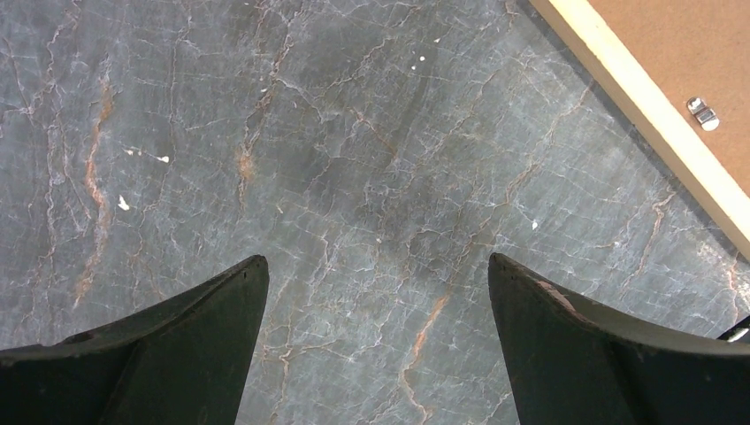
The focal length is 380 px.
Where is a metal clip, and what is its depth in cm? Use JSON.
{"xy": [704, 114], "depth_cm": 22.5}
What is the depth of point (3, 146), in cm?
26.3
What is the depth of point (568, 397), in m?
0.085
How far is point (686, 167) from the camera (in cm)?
23.4
